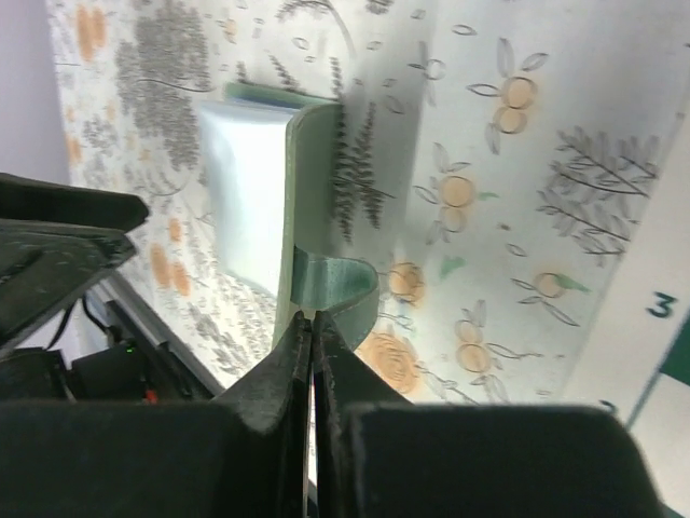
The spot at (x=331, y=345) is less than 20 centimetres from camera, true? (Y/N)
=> Y
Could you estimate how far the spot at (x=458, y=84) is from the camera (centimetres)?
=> 15.4
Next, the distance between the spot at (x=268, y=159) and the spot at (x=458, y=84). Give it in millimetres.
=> 85
